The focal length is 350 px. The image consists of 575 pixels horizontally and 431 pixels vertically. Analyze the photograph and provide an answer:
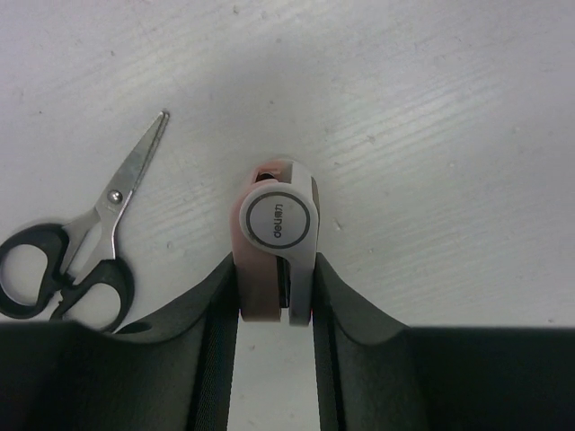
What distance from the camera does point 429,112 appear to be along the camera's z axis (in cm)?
12.9

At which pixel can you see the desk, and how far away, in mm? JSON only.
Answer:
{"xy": [431, 108], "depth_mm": 129}

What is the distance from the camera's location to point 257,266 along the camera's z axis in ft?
0.414

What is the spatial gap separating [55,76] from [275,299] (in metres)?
0.111

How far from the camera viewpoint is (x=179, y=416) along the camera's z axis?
6.9cm

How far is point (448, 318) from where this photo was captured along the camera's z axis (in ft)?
0.565

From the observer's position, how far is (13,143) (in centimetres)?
12.8

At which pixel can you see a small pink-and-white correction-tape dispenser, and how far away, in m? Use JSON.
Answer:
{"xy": [279, 222], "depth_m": 0.113}

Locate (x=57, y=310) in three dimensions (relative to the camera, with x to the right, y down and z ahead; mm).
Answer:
(-107, 42, 157)

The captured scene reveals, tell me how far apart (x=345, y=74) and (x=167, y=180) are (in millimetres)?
78

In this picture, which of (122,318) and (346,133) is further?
(122,318)

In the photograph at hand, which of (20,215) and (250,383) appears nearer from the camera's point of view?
(20,215)

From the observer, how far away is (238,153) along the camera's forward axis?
5.25 inches

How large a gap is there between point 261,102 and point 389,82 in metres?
0.046

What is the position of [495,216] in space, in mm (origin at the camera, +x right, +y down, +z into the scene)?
(87, -1, 149)

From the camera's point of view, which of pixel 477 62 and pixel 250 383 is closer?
pixel 477 62

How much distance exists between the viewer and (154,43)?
11.6 centimetres

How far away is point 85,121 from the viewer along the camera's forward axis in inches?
4.96

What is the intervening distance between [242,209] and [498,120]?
10.2 centimetres
